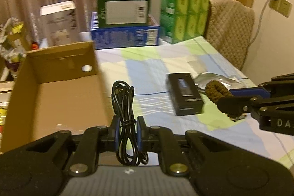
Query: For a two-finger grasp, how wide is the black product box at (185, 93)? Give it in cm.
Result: About 8.3 cm
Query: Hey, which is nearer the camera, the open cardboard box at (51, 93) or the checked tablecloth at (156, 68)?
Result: The open cardboard box
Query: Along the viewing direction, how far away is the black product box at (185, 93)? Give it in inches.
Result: About 17.6 in
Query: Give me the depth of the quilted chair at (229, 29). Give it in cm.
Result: About 86.9 cm
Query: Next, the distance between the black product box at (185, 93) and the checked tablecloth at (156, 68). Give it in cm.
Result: About 17.5 cm
